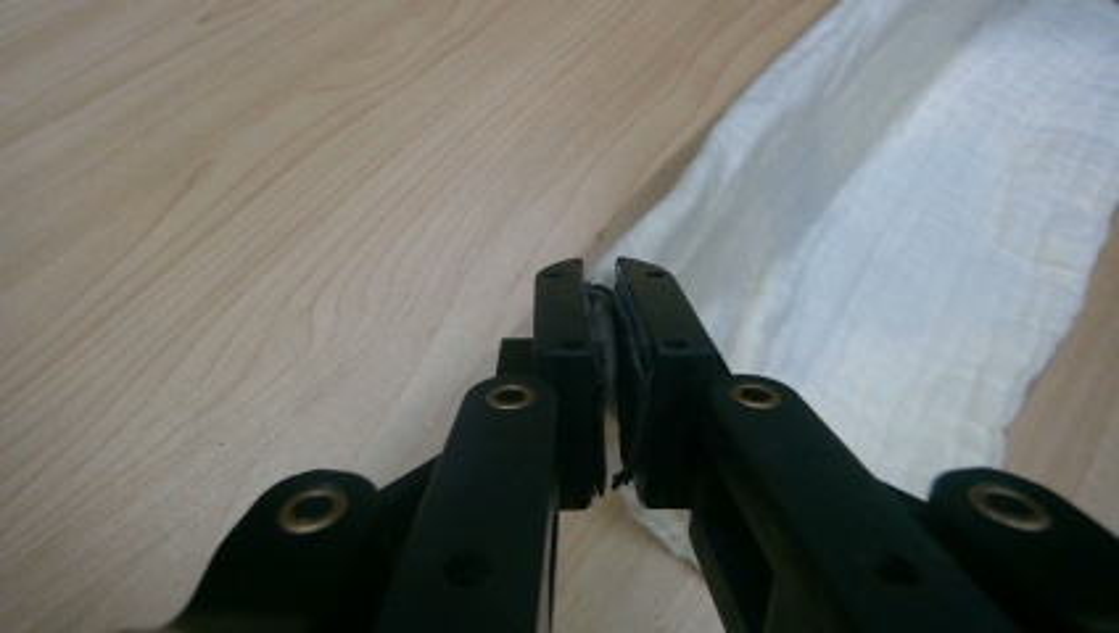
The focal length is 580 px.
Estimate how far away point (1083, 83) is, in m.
0.226
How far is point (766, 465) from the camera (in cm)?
6.3
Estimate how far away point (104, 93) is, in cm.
20.9
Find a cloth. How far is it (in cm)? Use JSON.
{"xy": [874, 230], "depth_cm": 19.2}
